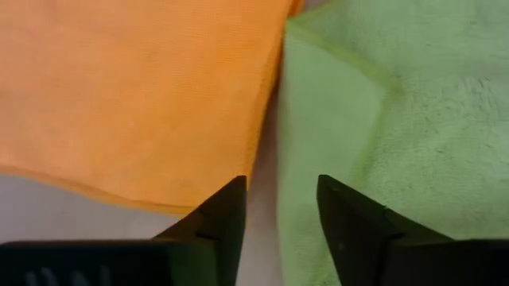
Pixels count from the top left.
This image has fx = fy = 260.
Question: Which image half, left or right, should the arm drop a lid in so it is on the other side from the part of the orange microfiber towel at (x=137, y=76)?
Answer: Right.

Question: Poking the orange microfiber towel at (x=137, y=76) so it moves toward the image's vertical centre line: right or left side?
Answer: Left.

